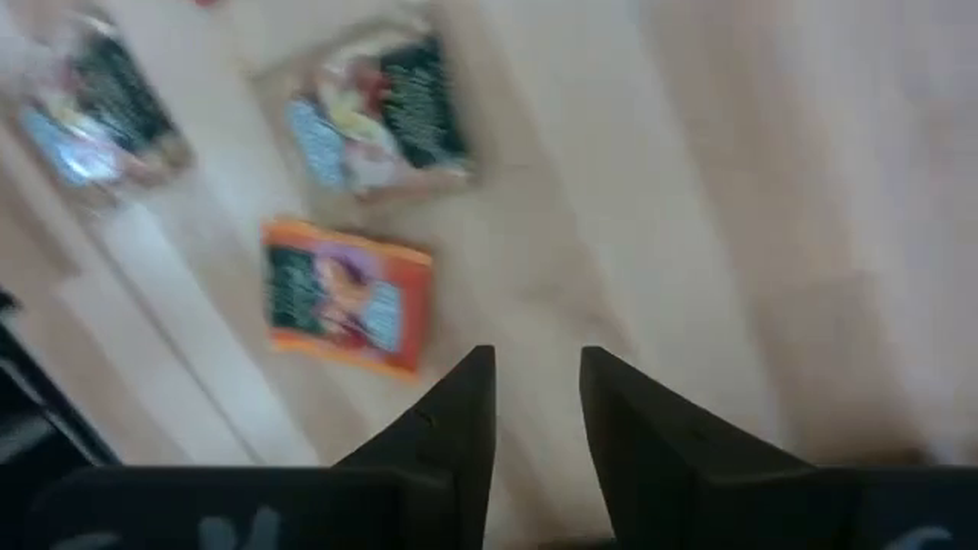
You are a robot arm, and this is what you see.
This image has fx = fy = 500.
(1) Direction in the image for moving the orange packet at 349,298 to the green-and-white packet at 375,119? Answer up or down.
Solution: up
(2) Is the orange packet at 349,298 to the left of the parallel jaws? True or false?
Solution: true
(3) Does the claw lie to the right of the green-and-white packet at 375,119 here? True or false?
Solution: true
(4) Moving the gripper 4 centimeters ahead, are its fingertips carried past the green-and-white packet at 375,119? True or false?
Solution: false
